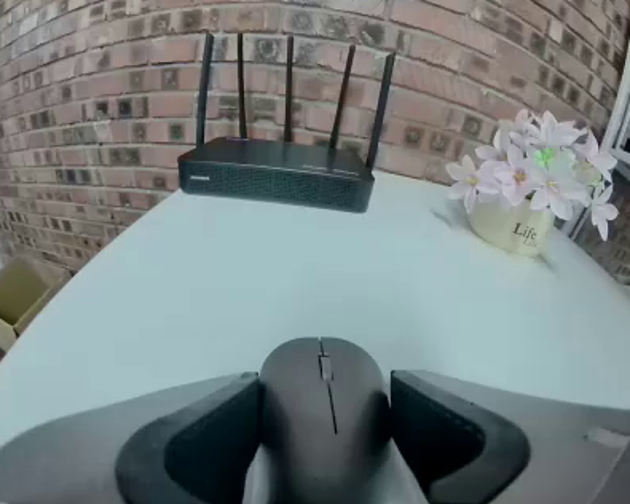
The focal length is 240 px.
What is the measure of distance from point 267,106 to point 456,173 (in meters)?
0.392

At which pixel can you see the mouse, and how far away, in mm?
[327, 477], 62 mm

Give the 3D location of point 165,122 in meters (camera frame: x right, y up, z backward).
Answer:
(-0.350, 0.304, -0.473)

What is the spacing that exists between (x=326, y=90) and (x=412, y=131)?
0.202 metres

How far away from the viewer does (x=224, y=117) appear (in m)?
0.470

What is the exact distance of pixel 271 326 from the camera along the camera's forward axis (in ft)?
0.493

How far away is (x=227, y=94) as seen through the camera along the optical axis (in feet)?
1.456

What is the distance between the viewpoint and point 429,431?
61 millimetres

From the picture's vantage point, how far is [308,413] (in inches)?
3.16

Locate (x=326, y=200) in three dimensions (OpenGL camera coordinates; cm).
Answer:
(1.4, 6.5, -29.6)

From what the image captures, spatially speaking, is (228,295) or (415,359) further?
(228,295)

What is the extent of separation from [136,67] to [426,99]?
64.9cm

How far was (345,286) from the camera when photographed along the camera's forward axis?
191 millimetres

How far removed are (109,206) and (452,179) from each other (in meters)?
0.954

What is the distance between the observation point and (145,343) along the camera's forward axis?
123mm

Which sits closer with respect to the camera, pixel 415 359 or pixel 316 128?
pixel 415 359

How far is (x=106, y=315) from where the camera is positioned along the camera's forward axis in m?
0.131

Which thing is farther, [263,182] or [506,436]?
[263,182]
